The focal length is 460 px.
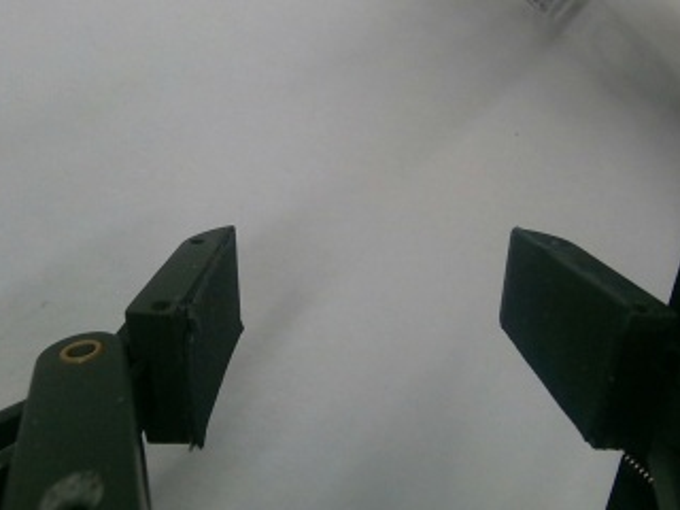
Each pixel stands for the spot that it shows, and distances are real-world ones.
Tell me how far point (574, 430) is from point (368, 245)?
0.11m

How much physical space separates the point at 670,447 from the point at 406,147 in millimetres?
166

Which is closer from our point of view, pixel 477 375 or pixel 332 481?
pixel 332 481

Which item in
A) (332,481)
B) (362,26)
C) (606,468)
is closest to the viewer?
(332,481)

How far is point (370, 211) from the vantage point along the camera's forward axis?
19.1 centimetres

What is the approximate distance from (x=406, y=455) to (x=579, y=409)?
0.280 feet

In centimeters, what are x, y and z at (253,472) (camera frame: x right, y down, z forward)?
(-2.5, 6.4, 13.4)

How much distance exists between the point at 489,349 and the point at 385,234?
0.06 m

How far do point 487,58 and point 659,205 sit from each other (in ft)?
0.44

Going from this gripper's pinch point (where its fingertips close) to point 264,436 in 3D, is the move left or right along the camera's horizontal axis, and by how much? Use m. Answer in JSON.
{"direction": "left", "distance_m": 0.029}

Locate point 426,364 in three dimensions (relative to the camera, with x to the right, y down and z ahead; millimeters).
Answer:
(32, 40, 172)

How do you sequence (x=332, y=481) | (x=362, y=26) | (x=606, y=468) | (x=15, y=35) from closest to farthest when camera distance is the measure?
(x=332, y=481), (x=15, y=35), (x=606, y=468), (x=362, y=26)

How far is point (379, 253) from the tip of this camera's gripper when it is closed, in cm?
7.3

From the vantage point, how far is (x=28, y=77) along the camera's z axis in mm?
157

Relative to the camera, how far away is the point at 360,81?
0.22m

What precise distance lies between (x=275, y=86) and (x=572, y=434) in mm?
188

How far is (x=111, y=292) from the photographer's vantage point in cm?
13.9

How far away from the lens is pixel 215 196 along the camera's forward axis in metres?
0.17

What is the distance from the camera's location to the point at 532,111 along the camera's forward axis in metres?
0.27

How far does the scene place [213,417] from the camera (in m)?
0.14

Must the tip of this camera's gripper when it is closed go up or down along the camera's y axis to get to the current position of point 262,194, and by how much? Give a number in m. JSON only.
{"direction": "up", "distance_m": 0.025}

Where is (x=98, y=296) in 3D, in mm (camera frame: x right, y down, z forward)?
(-73, 13, 137)

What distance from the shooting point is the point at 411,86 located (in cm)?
23.4

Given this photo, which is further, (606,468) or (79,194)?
(606,468)

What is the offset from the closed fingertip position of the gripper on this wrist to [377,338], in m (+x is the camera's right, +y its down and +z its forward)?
(0.007, 0.028, 0.056)

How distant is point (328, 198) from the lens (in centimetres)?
18.5

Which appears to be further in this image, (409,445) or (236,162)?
(236,162)
